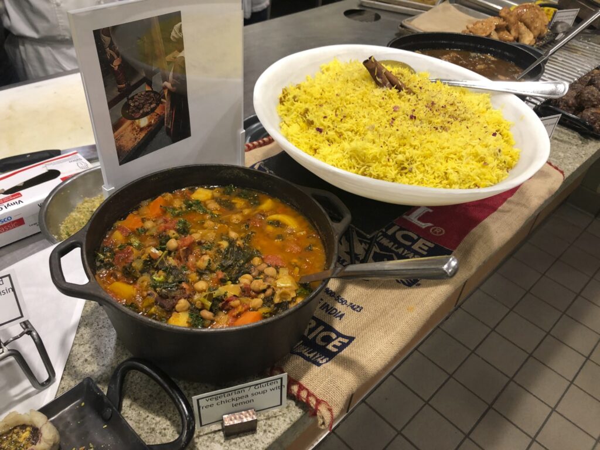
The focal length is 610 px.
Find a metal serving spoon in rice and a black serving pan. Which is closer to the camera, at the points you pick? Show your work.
Metal serving spoon in rice: at (479, 85), depth ≈ 98.8 cm
Black serving pan: at (203, 342), depth ≈ 61.6 cm
Depths: 61.6 < 98.8
Closer to the camera: black serving pan
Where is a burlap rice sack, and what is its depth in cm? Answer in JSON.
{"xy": [395, 304], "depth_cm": 79.8}
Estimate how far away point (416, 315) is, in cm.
78.7
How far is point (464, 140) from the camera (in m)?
0.860
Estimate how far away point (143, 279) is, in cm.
69.4
